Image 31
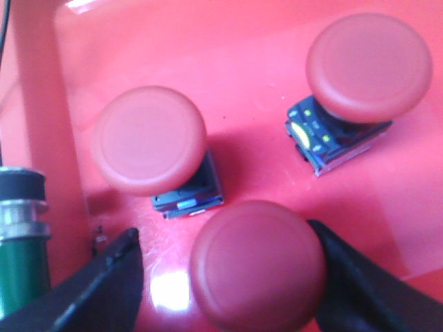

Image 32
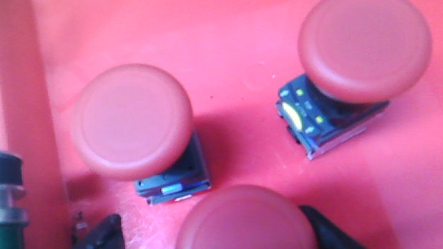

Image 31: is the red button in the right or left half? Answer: right
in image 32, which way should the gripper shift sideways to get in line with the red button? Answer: right
